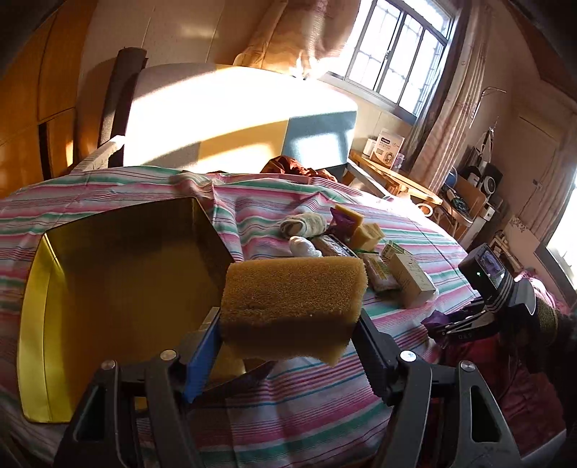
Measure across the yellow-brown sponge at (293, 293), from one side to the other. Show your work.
True size ≈ 5.8 cm
Opposite edges: (288, 359), (297, 257)
Size in pixels = sqrt((297 - 288)^2 + (359 - 257)^2) = 102 px
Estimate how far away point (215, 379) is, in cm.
18.7
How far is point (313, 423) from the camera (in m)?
0.172
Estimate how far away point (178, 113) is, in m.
0.737
